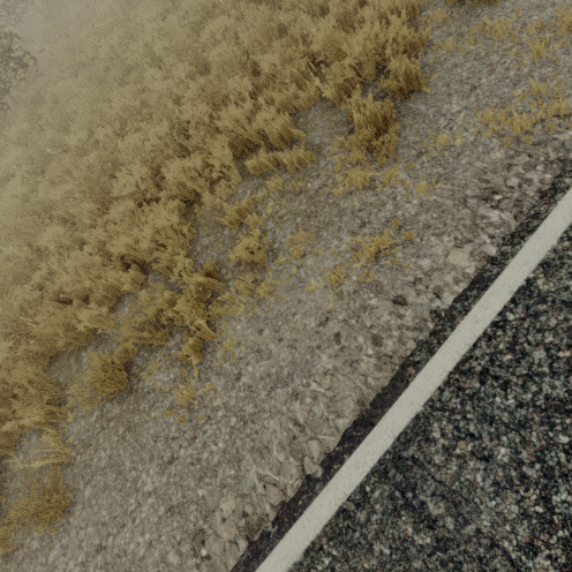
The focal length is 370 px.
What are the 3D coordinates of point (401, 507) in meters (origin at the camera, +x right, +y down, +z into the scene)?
(0.78, 1.48, 2.53)

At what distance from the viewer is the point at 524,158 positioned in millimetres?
3309

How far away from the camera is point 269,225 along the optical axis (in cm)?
441

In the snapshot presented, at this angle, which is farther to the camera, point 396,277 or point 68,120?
point 68,120

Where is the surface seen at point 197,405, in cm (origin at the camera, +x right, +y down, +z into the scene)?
(-88, 118, 382)

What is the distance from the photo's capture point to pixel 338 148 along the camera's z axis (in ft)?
14.4

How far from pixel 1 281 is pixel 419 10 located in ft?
24.3

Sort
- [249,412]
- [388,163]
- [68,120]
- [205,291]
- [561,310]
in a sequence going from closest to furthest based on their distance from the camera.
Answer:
[561,310]
[249,412]
[388,163]
[205,291]
[68,120]

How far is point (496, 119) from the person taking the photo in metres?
3.62

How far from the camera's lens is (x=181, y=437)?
3.75 m

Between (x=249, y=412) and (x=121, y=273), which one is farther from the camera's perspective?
(x=121, y=273)

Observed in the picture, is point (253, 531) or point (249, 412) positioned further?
point (249, 412)

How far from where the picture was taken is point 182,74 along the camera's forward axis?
6.78m

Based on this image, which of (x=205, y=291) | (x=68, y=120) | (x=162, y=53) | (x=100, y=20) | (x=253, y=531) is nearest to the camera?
(x=253, y=531)

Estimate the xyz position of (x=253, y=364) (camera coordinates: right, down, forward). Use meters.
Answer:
(-0.32, 0.77, 3.72)

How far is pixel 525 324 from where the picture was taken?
263 centimetres

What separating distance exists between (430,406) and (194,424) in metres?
2.26

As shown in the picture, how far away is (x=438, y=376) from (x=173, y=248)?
11.5 ft

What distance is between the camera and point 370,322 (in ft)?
11.0

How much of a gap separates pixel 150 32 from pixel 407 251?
8.60m

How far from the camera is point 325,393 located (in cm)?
326

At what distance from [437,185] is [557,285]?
1456 millimetres

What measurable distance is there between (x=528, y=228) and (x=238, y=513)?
11.0ft
